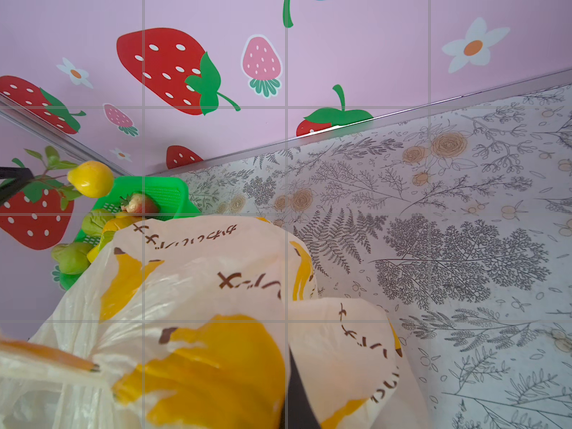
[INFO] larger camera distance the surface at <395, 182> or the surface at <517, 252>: surface at <395, 182>
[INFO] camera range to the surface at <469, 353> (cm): 24.4
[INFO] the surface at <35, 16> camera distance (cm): 36.8
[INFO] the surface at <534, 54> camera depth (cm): 31.1
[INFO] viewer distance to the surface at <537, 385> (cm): 21.8
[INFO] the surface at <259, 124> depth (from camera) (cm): 49.4
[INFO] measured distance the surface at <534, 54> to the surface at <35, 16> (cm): 73.9
